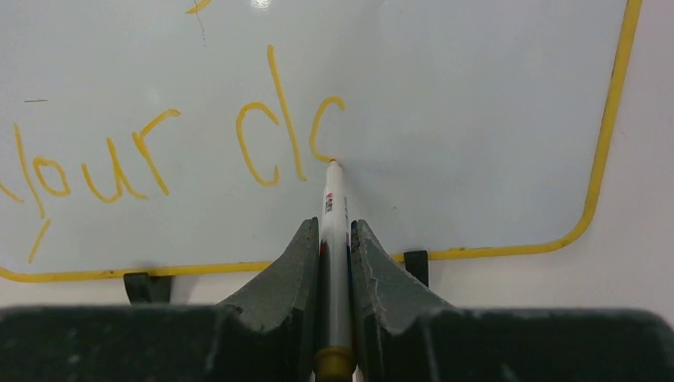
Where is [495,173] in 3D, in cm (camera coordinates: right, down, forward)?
(8.1, -0.9, 21.9)

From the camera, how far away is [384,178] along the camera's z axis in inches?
8.77

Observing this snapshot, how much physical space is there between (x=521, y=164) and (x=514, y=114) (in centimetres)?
2.8

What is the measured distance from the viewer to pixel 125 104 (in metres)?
0.207

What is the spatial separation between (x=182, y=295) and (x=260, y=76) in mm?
153

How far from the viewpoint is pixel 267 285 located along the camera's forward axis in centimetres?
8.9

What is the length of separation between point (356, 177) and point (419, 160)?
3.3 cm

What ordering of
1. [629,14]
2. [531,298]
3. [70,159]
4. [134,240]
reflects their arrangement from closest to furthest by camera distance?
[629,14] → [70,159] → [134,240] → [531,298]

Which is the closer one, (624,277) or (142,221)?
(142,221)

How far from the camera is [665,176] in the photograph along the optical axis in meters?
0.300

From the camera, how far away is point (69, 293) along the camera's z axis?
0.909 feet

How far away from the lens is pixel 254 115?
208 millimetres

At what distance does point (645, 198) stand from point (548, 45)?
0.175 metres

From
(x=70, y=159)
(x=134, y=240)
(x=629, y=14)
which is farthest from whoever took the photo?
(x=134, y=240)

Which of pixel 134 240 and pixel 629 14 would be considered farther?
pixel 134 240

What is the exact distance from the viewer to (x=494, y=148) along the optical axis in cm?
21.2

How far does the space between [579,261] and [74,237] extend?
0.310 metres

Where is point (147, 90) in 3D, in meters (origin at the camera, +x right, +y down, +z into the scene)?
(-0.090, -0.048, 0.203)

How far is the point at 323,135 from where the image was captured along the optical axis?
0.212m

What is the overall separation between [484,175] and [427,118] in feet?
0.144

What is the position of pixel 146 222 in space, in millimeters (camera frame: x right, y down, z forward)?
(-106, 18, 240)

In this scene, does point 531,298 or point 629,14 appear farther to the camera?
point 531,298

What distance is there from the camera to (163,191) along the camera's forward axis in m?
0.230
